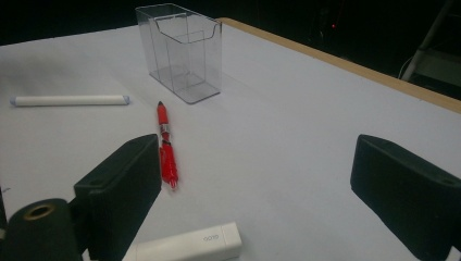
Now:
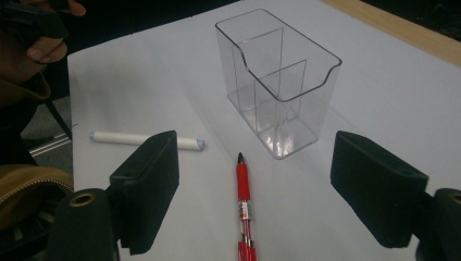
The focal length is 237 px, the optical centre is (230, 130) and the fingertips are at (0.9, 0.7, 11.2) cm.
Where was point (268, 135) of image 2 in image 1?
[182, 91]
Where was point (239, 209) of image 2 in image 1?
[160, 129]
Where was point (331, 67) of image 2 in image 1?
[214, 25]
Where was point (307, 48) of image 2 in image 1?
[202, 22]
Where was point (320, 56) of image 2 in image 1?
[210, 26]
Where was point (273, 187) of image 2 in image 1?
[187, 119]
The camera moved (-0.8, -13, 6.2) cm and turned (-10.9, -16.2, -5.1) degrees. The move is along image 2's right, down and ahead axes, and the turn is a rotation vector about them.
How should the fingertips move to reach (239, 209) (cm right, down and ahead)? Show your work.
Match in image 1: (160, 129)
Lens distortion: small
Corrected for the turn = (160, 129) rotated by (10.9, 16.2, 5.1) degrees = (231, 81)
Parallax in y = 81 - 209 = -128 px
Pixels from centre = 81 - 130 = -49 px
Depth = (focal length × move down - pixels from centre × move ahead) / parallax = (237 × (-13) - (-49) × 6.2) / (-128) = (-3081 - (-303.8)) / (-128) = -2777.2 / (-128) = 21.7 cm
Right of the camera = (x - centre x) × depth / focal length = (239 - 230) × 21.7 / 237 = 0.8 cm
Down from the camera = (y - centre y) × depth / focal length = (209 - 130) × 21.7 / 237 = 7.2 cm
From the fingertips = (right, down, depth) - fingertips = (0.8, 7.2, 21.7) - (0.9, 0.7, 11.2) = (-0.1, 6.5, 10.5) cm
Between the fingers? no
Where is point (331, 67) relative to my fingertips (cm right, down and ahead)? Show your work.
Match in image 1: (214, 25)
Lens distortion: small
Corrected for the turn = (214, 25) rotated by (10.9, 16.2, 5.1) degrees = (297, -37)
Parallax in y = -37 - 67 = -104 px
Pixels from centre = -37 - 130 = -167 px
Depth = (focal length × move down - pixels from centre × move ahead) / parallax = (237 × (-13) - (-167) × 6.2) / (-104) = (-3081 - (-1035.4)) / (-104) = -2045.6 / (-104) = 19.7 cm
Right of the camera = (x - centre x) × depth / focal length = (331 - 230) × 19.7 / 237 = 8.4 cm
Down from the camera = (y - centre y) × depth / focal length = (67 - 130) × 19.7 / 237 = -5.2 cm
From the fingertips = (right, down, depth) - fingertips = (8.4, -5.2, 19.7) - (0.9, 0.7, 11.2) = (7.5, -5.9, 8.5) cm
Between the fingers? no
